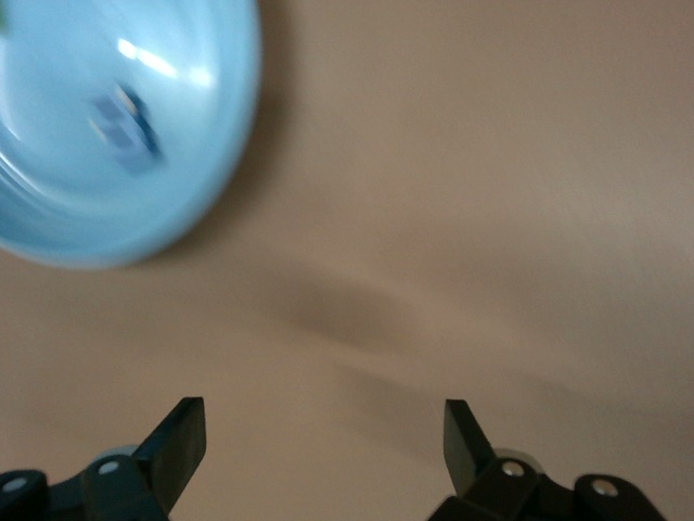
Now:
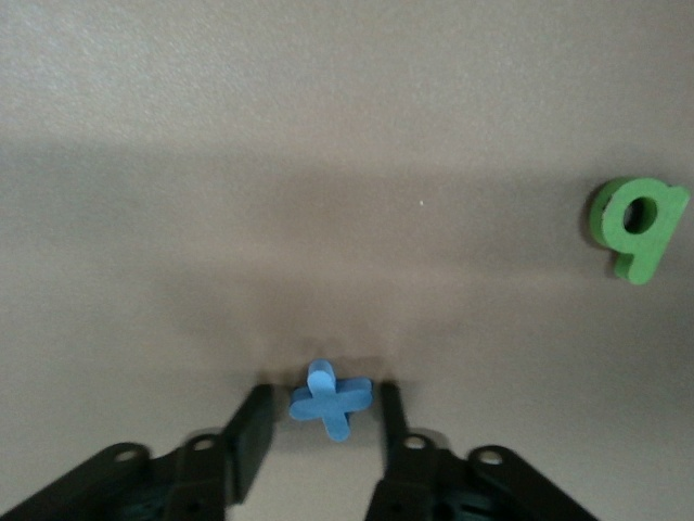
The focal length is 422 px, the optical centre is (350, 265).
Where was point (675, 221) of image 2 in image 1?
out of view
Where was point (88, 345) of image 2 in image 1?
out of view
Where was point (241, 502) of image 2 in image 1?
on the gripper
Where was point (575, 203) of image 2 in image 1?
out of view
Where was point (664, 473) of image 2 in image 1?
out of view
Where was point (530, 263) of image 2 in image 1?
out of view
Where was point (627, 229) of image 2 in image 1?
out of view
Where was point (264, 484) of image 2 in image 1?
out of view
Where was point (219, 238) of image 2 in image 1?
out of view
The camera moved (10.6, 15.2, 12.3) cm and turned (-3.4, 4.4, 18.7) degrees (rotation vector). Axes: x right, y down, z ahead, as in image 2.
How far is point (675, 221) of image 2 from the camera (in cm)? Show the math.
Match in image 1: out of view, so can't triangulate
Estimated depth ≈ 12.7 cm
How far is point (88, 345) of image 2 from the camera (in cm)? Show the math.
Match in image 1: out of view, so can't triangulate
Estimated depth ≈ 14.3 cm
